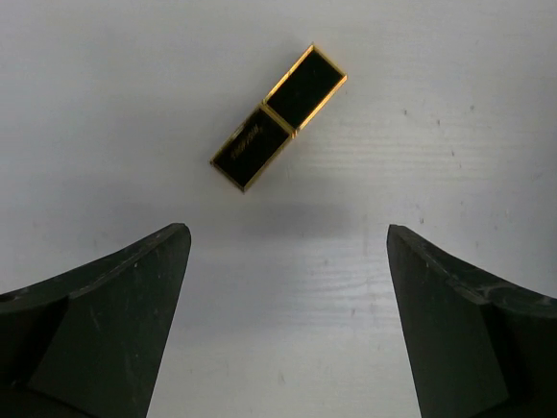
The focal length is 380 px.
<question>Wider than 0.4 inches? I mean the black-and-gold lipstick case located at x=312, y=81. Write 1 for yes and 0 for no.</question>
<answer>1</answer>
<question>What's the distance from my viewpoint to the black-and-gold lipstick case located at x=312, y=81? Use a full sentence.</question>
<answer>The scene depth at the black-and-gold lipstick case located at x=312, y=81 is 7.4 inches.</answer>
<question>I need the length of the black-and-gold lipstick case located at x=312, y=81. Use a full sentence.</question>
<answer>The real-world length of the black-and-gold lipstick case located at x=312, y=81 comes to approximately 3.0 inches.</answer>
